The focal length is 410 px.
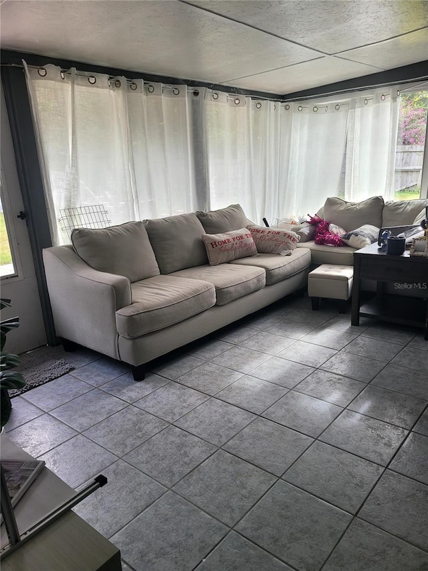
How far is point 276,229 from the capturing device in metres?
4.17

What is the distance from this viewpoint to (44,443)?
6.80 ft

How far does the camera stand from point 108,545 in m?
1.02

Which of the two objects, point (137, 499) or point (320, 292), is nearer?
point (137, 499)

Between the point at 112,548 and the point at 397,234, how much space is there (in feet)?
11.0

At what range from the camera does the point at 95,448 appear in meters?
2.00

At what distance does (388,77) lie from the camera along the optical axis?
4.20 meters

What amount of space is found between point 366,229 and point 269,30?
2.13 meters

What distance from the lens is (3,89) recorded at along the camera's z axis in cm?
282

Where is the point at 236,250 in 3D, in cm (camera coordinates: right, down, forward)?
(21, -33, 386)

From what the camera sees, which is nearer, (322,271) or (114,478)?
(114,478)

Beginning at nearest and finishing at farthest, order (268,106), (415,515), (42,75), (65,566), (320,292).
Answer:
(65,566) < (415,515) < (42,75) < (320,292) < (268,106)

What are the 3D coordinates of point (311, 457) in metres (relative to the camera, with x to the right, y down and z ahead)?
(0.45, 0.79, 1.86)

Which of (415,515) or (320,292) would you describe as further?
(320,292)

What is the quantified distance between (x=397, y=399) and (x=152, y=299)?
5.27 ft

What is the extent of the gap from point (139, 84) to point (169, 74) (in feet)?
1.28

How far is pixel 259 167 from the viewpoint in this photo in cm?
494

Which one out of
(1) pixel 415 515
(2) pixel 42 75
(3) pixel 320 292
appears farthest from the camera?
(3) pixel 320 292

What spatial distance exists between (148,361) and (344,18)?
2500 millimetres

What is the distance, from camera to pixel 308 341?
3.12 metres

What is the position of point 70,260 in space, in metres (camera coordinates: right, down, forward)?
(-1.04, -0.18, 2.93)

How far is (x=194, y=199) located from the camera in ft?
13.9

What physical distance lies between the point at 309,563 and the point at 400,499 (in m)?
0.49
